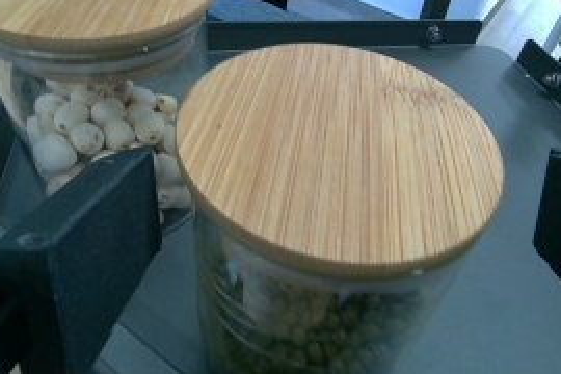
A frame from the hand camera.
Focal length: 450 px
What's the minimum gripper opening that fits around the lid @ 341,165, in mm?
around 63 mm
